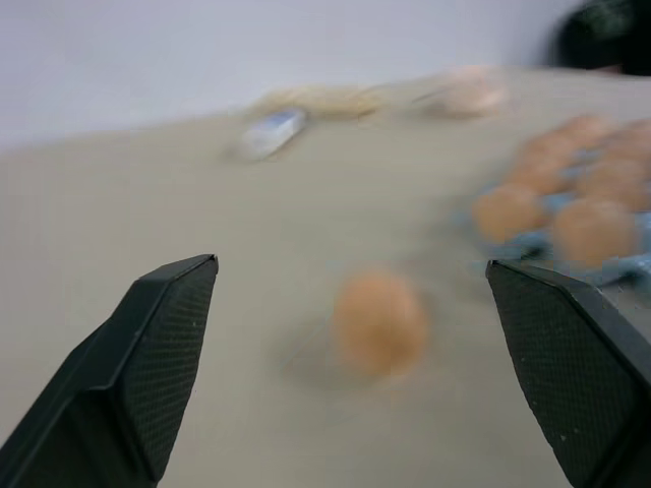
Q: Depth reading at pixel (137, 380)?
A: about 6 cm
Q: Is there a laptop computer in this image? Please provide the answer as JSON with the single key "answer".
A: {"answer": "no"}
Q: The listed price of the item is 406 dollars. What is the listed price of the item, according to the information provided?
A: The listed price of the item is 406 dollars.
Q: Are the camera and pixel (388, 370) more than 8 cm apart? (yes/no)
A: yes
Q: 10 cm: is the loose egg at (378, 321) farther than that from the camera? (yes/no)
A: yes
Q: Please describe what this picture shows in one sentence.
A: The picture shows a blurry view of a pale surface with a single brown egg between two dark gripper fingers, a blue carton of brown eggs to the right, and a few indistinct items in the background.
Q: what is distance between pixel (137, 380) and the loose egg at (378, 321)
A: about 12 cm
